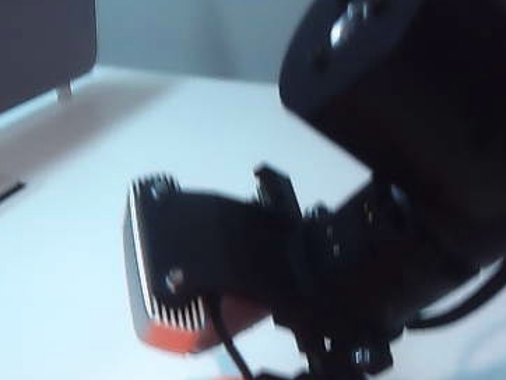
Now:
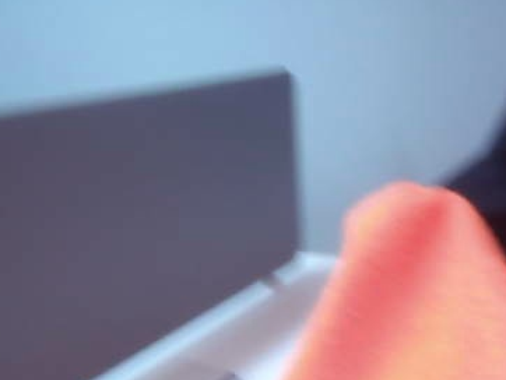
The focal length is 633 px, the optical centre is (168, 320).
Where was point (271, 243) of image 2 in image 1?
[58, 42]
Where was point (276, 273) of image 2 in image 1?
[70, 83]
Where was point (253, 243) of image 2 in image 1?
[37, 38]
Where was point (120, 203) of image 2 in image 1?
out of view
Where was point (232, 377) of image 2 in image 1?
[20, 188]
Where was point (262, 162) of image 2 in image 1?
out of view
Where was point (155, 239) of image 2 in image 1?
out of view
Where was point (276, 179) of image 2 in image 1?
out of view
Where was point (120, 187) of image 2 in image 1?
out of view
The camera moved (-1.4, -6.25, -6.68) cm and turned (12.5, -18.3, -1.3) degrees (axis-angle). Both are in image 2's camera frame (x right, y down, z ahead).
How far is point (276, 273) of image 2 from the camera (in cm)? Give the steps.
In image 1: (70, 83)
Lens distortion: small
With the camera's turn undone = (70, 83) rotated by (-12.5, 18.3, 1.3) degrees = (278, 231)
Shift in y = 231 − 273 = -42 px
Pixels from centre = 231 − 320 = -89 px
Depth = (focal length × move down − pixels from centre × move ahead) / shift = (633 × (-6.25) − (-89) × (-6.68)) / (-42) = (-3956.25 − 594.52) / (-42) = -4550.77 / (-42) = 108.4 cm
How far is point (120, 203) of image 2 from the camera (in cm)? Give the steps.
In image 1: out of view, so can't triangulate
Depth ≈ 75.9 cm
